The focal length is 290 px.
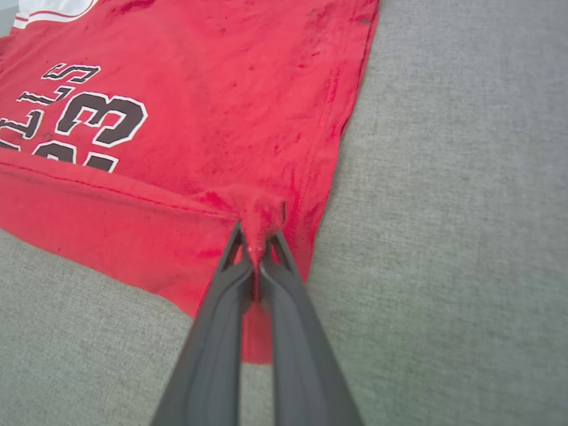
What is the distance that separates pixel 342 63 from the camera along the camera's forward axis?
0.19m

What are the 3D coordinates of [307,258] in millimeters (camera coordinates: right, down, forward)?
(11, 22, 143)

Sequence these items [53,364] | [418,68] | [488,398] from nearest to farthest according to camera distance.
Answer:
[488,398] < [53,364] < [418,68]

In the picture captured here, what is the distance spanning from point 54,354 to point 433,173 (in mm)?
227

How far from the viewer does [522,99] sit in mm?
166

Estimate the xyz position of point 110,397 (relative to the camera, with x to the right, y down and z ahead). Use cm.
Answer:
(-8.7, 9.4, 13.5)

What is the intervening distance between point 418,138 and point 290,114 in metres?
0.07

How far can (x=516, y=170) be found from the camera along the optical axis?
0.489 feet

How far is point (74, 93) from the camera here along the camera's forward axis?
0.22 metres

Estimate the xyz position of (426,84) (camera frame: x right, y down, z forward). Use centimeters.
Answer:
(8.4, -7.7, 17.8)

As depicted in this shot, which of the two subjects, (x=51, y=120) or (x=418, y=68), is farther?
(x=51, y=120)

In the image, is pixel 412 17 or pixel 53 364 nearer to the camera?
pixel 53 364

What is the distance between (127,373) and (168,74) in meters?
0.20

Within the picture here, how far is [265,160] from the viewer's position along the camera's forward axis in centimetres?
16.7

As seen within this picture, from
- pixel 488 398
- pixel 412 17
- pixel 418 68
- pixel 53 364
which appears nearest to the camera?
pixel 488 398

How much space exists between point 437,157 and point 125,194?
162 millimetres

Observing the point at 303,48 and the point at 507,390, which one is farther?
the point at 303,48

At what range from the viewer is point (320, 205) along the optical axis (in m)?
0.15

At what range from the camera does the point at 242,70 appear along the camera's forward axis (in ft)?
0.67

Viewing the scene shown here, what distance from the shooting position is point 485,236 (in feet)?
0.45

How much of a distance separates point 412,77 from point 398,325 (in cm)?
14.4

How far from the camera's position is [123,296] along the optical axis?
15.0cm

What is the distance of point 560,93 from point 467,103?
0.05 m
